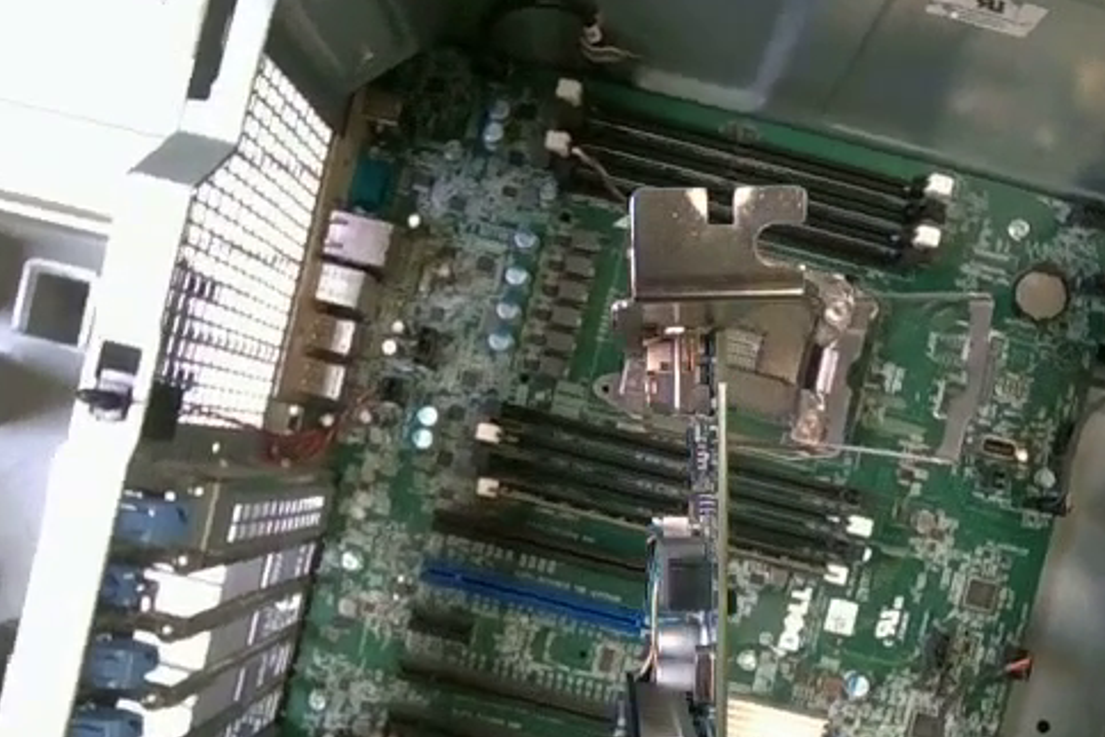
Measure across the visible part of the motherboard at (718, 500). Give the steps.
Real size ≈ 28.8 cm
Opposite edges: (337, 430), (1044, 560)
Size in pixels = √((1044 − 337)² + (560 − 430)²) = 719 px
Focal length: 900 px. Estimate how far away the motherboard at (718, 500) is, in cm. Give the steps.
Depth = focal length × real size ÷ size in pixels = 900 × 28.8 ÷ 719 = 36.1 cm
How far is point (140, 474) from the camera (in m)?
0.245
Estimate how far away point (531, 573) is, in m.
0.362
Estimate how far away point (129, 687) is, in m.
0.246
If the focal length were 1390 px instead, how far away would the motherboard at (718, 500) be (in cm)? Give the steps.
Depth = focal length × real size ÷ size in pixels = 1390 × 28.8 ÷ 719 = 55.7 cm
